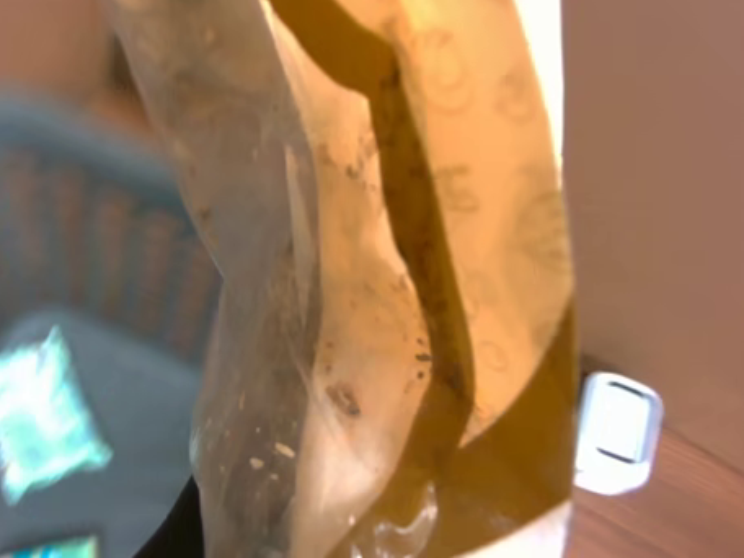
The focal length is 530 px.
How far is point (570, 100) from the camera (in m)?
0.446
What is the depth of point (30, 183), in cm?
37.5
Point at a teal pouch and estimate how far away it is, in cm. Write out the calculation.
Position in the image: (23, 403)
Endpoints: (5, 353), (58, 479)
Span in the image = √((58 - 5)² + (479 - 353)²) = 137 px
Real span ≈ 12.4 cm
Distance = focal length × real span / span in the image = 530 × 12.4 / 137 = 48.0 cm
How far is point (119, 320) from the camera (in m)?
0.492
